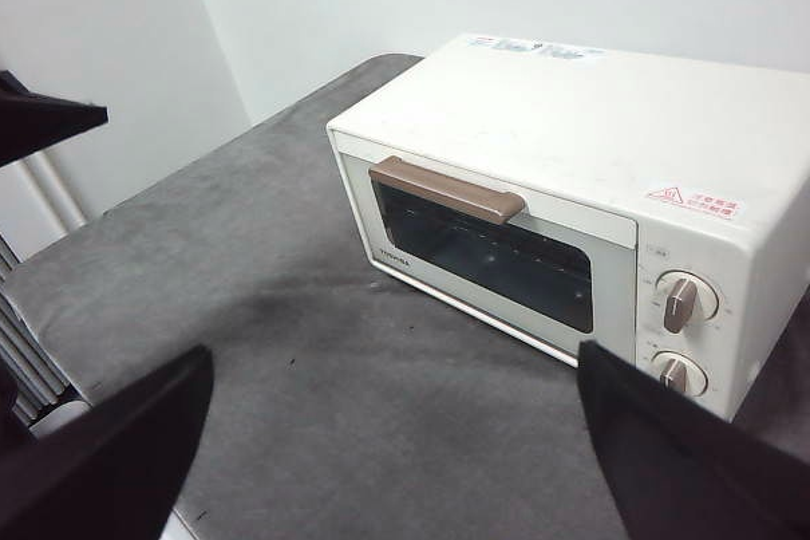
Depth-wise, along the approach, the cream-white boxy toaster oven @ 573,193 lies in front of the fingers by 10.5 inches.
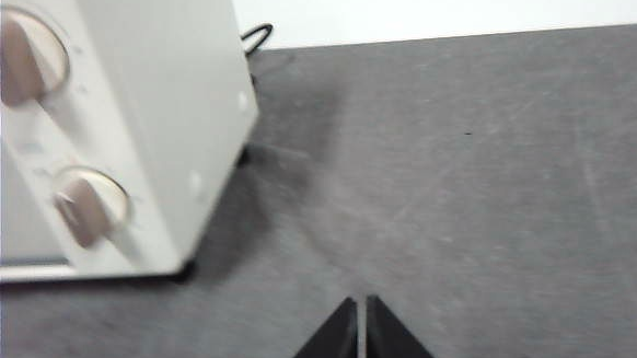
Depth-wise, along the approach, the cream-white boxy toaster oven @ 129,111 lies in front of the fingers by 4.9 inches.
